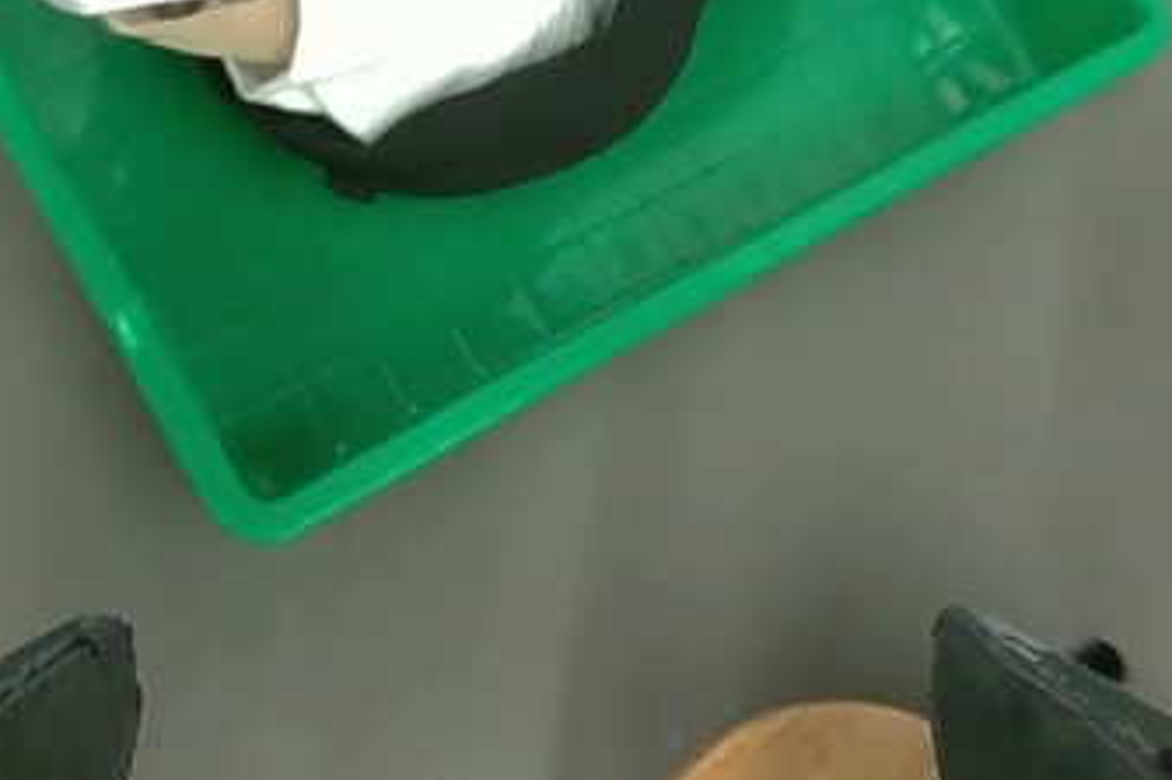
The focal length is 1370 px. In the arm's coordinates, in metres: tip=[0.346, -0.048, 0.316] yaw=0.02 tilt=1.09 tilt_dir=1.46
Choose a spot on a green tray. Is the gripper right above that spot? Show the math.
Green tray: at (316, 344)
Spot straight below the gripper: (322, 715)
Error right in the image ~ -0.006 m
Error up in the image ~ 0.120 m
Image right, in the arm's axes = (cos(yaw), sin(yaw)) = (cos(0.02), sin(0.02)) = (1.000, 0.020)
Image up, in the arm's axes = (-sin(yaw), cos(yaw)) = (-0.020, 1.000)
Move = error right * image right + error up * image up = -0.006 * (1.000, 0.020) + 0.120 * (-0.020, 1.000) = (-0.008, 0.120) m
Goal = tip + move = (0.346, -0.048) + (-0.008, 0.120) = (0.338, 0.072) m
Distance to move = sqrt((-0.008)**2 + 0.120**2) = 0.120 m
Lined up (within 0.02 m)? 0.120 >= 0.02, so no
